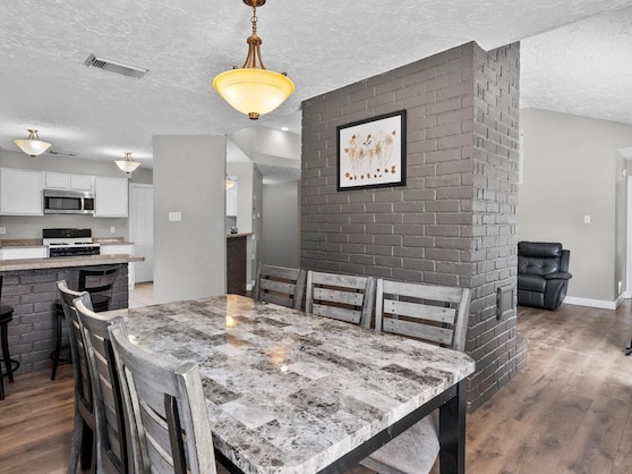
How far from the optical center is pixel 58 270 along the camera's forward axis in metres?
3.08

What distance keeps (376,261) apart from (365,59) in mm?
1433

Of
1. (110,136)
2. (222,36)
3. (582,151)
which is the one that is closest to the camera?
(222,36)

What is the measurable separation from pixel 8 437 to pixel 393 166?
114 inches

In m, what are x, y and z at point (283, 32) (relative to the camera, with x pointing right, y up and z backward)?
(-0.19, 1.21, -2.23)

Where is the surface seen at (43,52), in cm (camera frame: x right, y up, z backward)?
(-181, 122, -243)

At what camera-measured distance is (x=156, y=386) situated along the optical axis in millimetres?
741

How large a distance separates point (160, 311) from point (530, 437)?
7.12 feet

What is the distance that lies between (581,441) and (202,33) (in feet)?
10.4

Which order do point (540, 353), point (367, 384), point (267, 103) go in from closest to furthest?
point (367, 384)
point (267, 103)
point (540, 353)

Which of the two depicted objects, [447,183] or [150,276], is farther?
[150,276]

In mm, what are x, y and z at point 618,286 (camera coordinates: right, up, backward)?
(4464, -724, -5841)

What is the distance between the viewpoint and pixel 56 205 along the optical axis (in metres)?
6.01

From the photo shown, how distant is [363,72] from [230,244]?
3493 mm

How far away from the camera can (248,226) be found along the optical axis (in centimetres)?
713

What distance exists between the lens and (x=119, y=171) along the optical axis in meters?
6.84

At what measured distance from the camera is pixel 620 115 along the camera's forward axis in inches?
197

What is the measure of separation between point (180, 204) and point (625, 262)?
696 cm

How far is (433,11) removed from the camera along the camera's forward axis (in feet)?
6.64

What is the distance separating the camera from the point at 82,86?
308 cm

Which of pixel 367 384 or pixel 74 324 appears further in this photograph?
pixel 74 324

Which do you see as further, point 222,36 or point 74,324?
point 222,36

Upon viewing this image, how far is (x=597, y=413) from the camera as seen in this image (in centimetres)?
252
